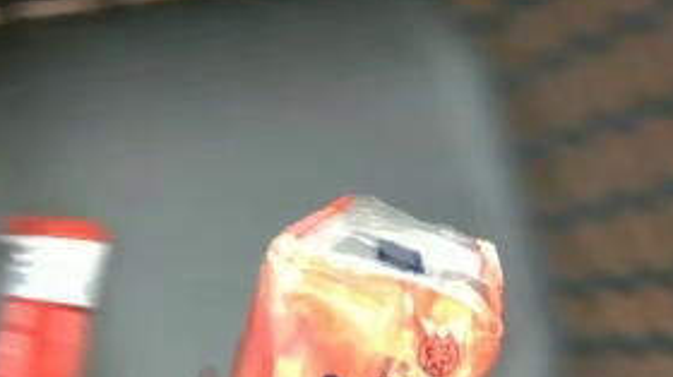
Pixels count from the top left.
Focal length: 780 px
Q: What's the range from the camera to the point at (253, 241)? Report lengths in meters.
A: 0.328 m
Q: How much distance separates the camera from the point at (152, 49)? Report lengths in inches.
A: 12.7 in
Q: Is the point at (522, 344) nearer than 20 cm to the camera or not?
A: no
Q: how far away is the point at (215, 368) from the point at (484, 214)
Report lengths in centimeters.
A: 15.4 cm
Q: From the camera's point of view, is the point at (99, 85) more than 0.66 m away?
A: no
